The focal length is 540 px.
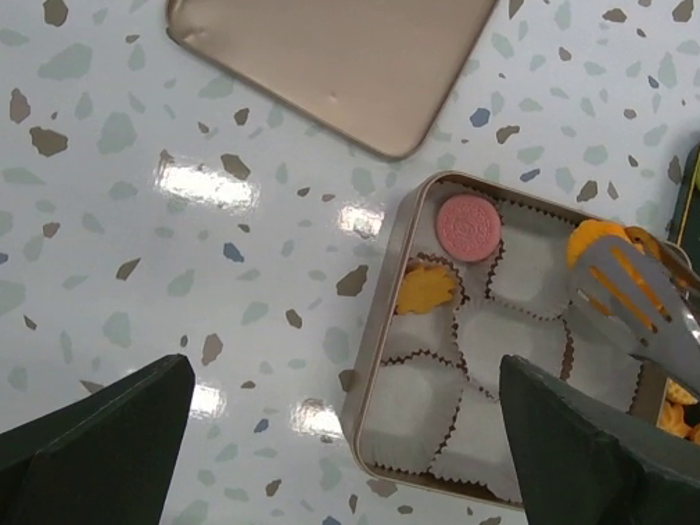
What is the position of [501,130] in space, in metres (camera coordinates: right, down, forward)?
(0.107, -0.093, 0.378)

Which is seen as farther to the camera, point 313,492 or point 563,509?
point 313,492

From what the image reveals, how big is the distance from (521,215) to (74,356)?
29.7 centimetres

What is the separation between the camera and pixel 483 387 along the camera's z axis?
34.8cm

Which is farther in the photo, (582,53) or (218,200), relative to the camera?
(582,53)

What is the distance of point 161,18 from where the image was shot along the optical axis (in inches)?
13.87

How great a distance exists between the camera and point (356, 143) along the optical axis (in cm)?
36.3

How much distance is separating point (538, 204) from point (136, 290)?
0.840 ft

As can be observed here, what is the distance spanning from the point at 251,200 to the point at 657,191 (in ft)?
0.968

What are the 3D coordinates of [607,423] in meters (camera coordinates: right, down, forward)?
(0.045, 0.028, 0.091)

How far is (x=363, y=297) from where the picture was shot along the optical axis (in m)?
0.360

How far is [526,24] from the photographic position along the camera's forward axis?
1.261 feet

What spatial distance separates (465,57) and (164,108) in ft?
0.672

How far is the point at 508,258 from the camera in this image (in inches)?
14.43

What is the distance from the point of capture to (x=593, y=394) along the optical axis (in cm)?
36.1

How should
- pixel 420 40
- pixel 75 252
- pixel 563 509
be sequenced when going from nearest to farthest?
pixel 563 509
pixel 75 252
pixel 420 40

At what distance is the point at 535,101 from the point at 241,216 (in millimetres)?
222

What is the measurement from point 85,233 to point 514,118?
0.296m

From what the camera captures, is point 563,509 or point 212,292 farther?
point 212,292

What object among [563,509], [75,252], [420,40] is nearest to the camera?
[563,509]

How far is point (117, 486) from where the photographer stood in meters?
0.103

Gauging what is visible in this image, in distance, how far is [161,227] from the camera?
0.346 metres

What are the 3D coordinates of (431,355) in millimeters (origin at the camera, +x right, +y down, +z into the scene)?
(52, 59, 338)
